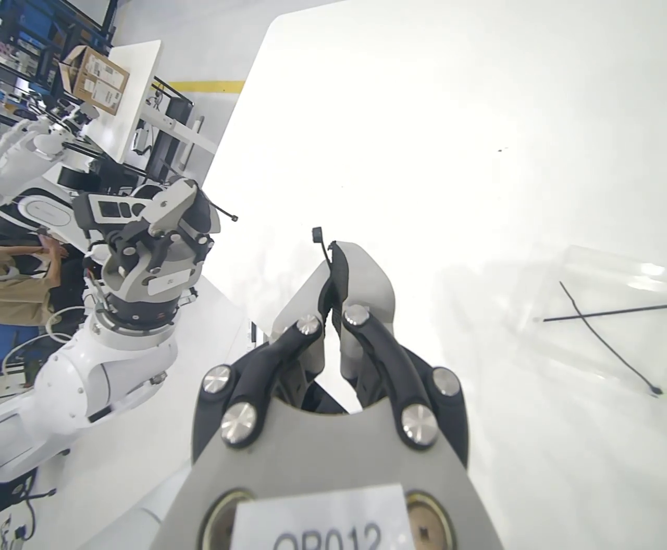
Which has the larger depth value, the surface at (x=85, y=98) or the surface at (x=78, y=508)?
The surface at (x=78, y=508)
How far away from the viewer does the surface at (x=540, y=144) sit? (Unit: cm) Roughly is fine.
24 cm
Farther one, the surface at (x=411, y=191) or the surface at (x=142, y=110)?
The surface at (x=142, y=110)
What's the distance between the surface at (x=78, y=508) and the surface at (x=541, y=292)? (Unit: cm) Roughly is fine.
450 cm
